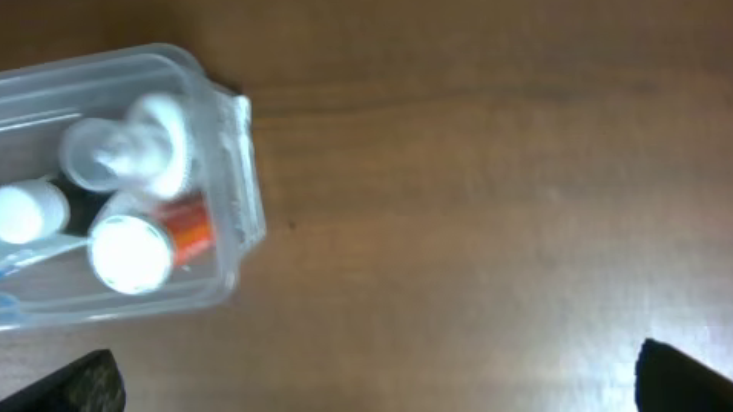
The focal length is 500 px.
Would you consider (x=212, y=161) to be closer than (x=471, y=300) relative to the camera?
Yes

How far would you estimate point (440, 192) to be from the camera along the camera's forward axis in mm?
333

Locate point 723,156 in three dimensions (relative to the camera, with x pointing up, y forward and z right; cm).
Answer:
(3.1, 31.4, 22.5)

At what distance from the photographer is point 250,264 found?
1.156 feet

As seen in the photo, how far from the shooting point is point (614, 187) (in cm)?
32.3

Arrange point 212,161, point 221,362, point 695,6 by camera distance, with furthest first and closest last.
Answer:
1. point 221,362
2. point 695,6
3. point 212,161

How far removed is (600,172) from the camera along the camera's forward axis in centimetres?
32.2

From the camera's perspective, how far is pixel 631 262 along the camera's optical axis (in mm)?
328

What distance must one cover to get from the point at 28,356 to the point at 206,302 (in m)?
0.23

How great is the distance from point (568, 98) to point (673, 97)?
2.54 inches

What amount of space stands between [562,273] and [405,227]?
4.25 inches

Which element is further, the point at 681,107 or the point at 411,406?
the point at 411,406

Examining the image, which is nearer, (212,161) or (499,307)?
(212,161)

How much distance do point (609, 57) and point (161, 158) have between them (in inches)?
10.72

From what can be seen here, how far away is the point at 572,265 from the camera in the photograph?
0.33 m

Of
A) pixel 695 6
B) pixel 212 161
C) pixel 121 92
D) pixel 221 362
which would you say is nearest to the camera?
pixel 212 161

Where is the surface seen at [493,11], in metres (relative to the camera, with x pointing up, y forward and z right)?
(0.125, 0.316, 0.081)

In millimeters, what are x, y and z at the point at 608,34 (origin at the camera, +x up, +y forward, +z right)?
(108, 311, 152)

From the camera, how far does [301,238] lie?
1.136ft

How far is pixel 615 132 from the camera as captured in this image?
0.32 metres

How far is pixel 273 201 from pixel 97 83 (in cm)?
13.2

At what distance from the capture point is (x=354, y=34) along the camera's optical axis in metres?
0.33

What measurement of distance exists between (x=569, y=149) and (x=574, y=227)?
0.05m
